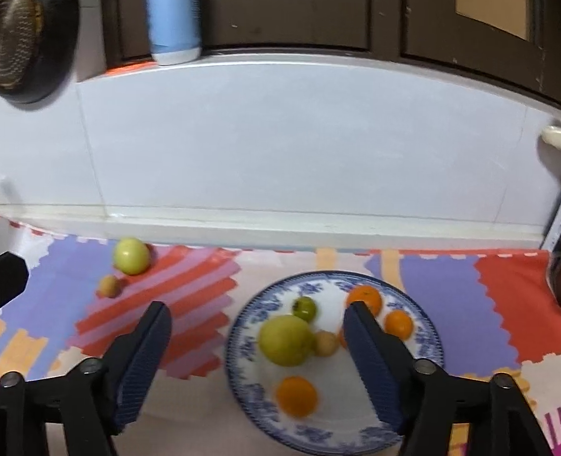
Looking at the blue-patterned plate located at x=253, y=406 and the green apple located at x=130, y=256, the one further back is the green apple.
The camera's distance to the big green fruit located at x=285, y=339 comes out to 24.7 cm.
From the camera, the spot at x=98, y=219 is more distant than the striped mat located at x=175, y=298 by 5.9 cm.
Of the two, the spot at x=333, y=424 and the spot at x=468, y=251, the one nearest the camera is the spot at x=333, y=424.
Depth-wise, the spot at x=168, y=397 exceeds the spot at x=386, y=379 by 15.4 cm.
